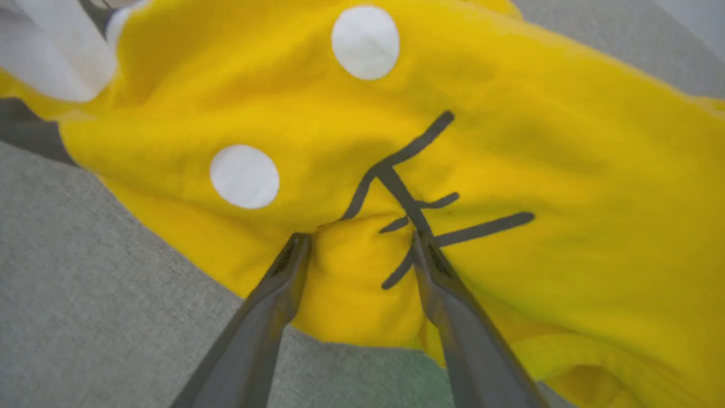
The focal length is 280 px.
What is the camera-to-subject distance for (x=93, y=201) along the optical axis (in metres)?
0.100

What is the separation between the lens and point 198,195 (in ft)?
0.290

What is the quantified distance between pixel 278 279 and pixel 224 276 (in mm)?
30

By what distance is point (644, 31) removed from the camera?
18.3 cm

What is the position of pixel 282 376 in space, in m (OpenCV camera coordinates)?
(-0.028, 0.061, 0.098)

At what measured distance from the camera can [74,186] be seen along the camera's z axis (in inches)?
3.94

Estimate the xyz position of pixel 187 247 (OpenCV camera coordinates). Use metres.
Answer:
(-0.061, 0.015, 0.097)

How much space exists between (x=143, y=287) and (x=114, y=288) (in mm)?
11

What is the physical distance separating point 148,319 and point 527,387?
0.117m

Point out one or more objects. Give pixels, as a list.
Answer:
- shirt (510, 142)

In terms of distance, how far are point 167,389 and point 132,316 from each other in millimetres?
29

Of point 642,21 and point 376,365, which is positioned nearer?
point 376,365

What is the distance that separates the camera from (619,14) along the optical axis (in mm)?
181

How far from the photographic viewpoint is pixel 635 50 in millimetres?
171

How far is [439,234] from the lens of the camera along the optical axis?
9.8 centimetres

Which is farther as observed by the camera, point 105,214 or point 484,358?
point 105,214

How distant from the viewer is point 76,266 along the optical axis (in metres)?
0.098

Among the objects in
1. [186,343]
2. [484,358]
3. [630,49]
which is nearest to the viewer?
[484,358]
